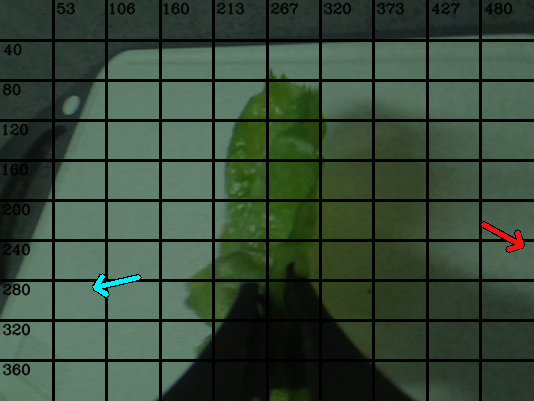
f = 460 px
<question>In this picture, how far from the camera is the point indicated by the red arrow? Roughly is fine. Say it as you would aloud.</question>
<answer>Fifteen centimetres</answer>
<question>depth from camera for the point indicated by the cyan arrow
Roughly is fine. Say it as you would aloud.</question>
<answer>Twenty-six centimetres</answer>
